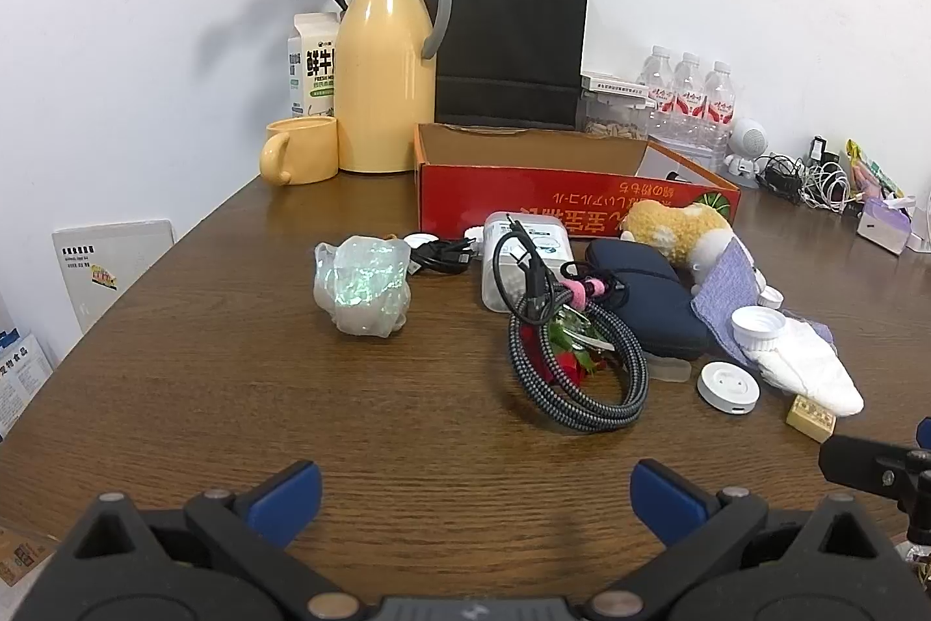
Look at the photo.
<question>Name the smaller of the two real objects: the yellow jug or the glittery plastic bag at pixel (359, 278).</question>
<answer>The glittery plastic bag.</answer>
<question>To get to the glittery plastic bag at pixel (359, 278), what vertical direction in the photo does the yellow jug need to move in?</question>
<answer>Down.</answer>
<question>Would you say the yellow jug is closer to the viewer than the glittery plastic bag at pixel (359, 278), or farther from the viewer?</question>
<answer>Farther.</answer>
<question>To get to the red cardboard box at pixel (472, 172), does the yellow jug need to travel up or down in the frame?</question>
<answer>Down.</answer>
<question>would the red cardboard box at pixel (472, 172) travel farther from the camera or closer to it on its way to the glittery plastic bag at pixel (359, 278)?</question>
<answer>Closer.</answer>
